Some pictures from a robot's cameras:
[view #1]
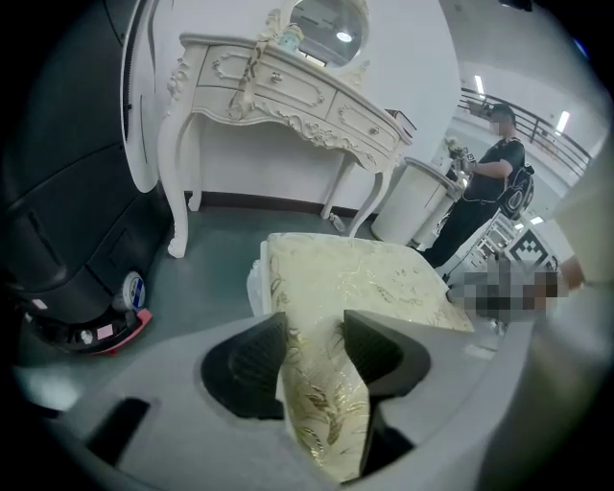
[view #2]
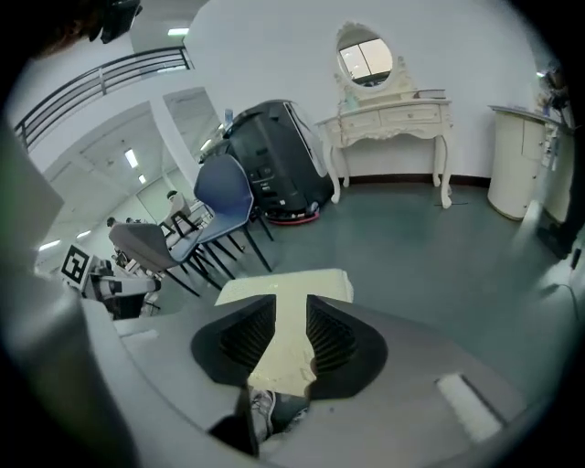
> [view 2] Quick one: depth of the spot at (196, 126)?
Roughly 294.8 cm
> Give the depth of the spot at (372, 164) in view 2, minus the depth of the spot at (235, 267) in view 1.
66.5 cm
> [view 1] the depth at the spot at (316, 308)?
Roughly 12.4 cm
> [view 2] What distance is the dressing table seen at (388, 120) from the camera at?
Roughly 64.4 cm
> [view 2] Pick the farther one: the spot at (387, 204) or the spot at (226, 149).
The spot at (226, 149)
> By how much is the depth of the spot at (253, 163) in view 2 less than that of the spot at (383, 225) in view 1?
16.3 cm
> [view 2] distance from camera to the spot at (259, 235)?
Roughly 137.1 cm
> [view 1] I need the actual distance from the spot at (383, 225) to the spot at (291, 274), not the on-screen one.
Roughly 131.2 cm
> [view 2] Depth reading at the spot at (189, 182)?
Roughly 178.6 cm
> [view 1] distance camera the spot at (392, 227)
Roughly 117.5 cm
